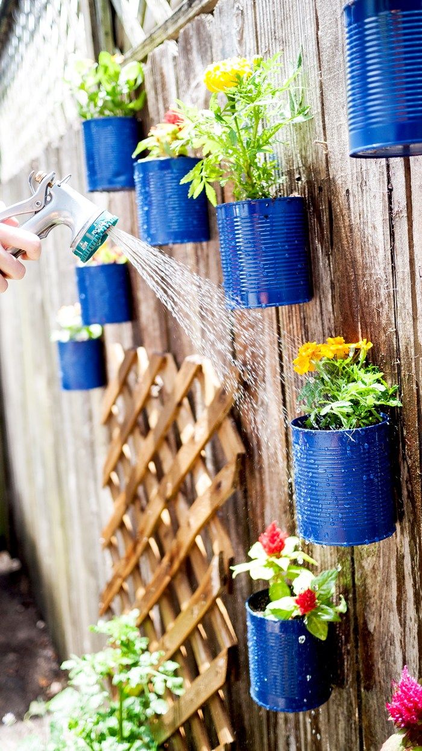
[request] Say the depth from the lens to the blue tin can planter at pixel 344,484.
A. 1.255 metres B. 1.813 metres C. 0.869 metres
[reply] A
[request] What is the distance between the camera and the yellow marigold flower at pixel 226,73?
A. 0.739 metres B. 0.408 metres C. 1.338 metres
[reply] C
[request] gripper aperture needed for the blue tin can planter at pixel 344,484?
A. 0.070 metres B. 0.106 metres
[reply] B
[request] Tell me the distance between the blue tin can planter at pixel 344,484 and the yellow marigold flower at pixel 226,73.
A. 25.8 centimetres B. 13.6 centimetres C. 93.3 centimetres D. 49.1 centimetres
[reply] D
